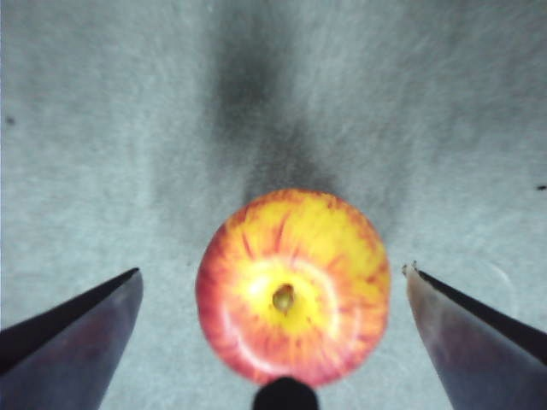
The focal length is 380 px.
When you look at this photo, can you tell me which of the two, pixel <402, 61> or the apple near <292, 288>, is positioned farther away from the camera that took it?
Pixel <402, 61>
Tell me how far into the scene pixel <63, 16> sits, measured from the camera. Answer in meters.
About 0.170 metres
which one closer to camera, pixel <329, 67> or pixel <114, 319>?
Pixel <114, 319>
